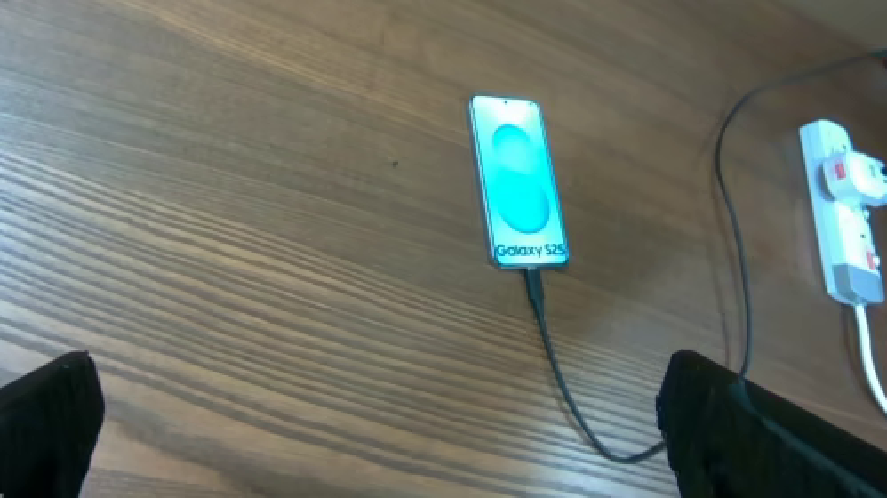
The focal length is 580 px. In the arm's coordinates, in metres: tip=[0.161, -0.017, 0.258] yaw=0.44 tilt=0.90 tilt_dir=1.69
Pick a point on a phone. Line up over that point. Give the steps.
Phone: at (509, 130)
Going straight down, the gripper lands at: (204, 398)
Error right in the image ~ 0.221 m
Error up in the image ~ 0.215 m
Image right, in the arm's axes = (cos(yaw), sin(yaw)) = (cos(0.44), sin(0.44)) = (0.905, 0.426)
Image up, in the arm's axes = (-sin(yaw), cos(yaw)) = (-0.426, 0.905)
Move = error right * image right + error up * image up = 0.221 * (0.905, 0.426) + 0.215 * (-0.426, 0.905) = (0.108, 0.289) m
Target = tip + move = (0.161, -0.017) + (0.108, 0.289) = (0.269, 0.272) m
Distance to move = sqrt(0.108**2 + 0.289**2) = 0.309 m
Already lined up (within 0.02 m)? 0.309 >= 0.02, so no
